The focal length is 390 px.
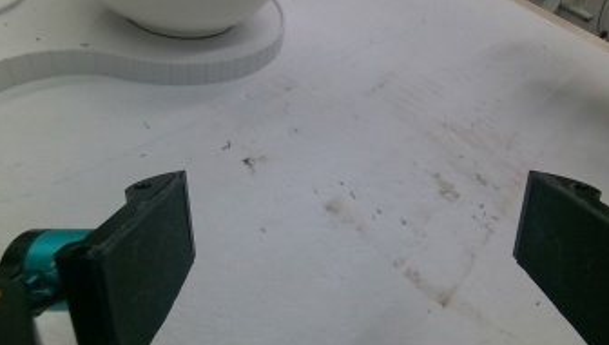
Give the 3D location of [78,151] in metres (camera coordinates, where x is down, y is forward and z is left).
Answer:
(-0.010, 0.194, 0.109)

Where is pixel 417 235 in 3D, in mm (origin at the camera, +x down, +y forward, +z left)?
(33, 203, -60)

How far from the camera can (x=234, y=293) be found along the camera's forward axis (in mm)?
161

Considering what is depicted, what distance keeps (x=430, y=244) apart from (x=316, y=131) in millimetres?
95

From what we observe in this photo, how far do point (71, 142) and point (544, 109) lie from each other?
350mm

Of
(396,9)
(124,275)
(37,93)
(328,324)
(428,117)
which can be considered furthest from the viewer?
(396,9)

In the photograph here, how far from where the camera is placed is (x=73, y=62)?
0.23m

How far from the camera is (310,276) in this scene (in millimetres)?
173

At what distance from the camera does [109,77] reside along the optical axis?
0.780ft

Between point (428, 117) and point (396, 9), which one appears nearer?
point (428, 117)

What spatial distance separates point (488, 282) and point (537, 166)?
0.403 feet

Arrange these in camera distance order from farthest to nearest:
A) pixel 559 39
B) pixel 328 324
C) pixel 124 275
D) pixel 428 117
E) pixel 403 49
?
pixel 559 39 → pixel 403 49 → pixel 428 117 → pixel 328 324 → pixel 124 275

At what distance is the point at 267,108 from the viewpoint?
250 mm

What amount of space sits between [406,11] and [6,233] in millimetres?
388

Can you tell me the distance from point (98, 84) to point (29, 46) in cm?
3.8

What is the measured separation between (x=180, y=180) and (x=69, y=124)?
0.467 feet

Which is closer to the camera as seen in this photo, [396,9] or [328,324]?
[328,324]

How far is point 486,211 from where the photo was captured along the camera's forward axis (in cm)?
22.7

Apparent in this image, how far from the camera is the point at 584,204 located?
3.12 inches

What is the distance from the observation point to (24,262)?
74 millimetres

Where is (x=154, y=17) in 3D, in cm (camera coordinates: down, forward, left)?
(-9.0, 23.4, 8.7)

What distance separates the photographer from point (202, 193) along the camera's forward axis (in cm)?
19.3

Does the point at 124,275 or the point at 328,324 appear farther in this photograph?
the point at 328,324
